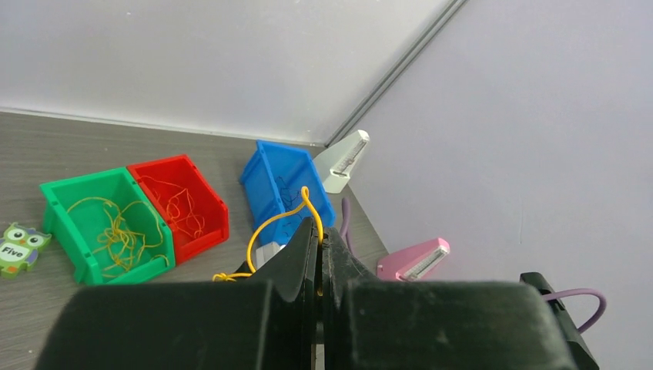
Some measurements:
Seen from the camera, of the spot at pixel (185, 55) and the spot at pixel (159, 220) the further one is the spot at pixel (185, 55).
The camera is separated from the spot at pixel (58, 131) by 24 inches.
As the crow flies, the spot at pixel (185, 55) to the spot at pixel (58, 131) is 11 inches.
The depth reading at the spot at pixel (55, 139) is 23 inches.
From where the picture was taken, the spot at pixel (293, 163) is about 34 inches away.
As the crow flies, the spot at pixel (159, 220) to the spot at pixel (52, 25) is 14 inches.
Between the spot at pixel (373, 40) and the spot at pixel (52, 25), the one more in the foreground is the spot at pixel (52, 25).
